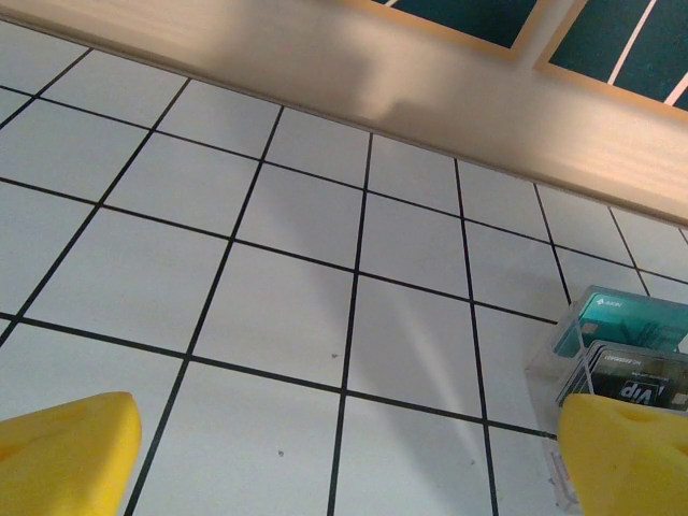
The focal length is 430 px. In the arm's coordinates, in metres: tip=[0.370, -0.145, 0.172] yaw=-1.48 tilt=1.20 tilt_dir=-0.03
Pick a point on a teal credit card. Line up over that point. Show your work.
Teal credit card: pixel (615, 316)
Where the gripper would land: below the image
Error right in the image ≈ 0.216 m
Error up in the image ≈ 0.125 m
Image right, in the arm's axes = (cos(yaw), sin(yaw)) = (cos(-1.48), sin(-1.48)) = (0.091, -0.996)
Image up, in the arm's axes = (-sin(yaw), cos(yaw)) = (0.996, 0.091)
Move = error right × image right + error up × image up = 0.216 × (0.091, -0.996) + 0.125 × (0.996, 0.091) = (0.144, -0.204) m
Goal = tip + move = (0.370, -0.145) + (0.144, -0.204) = (0.514, -0.349) m
Distance to move = √(0.144² + (-0.204)²) = 0.250 m
Lined up before the move (within 0.02 m)? 0.250 ≥ 0.02, so no
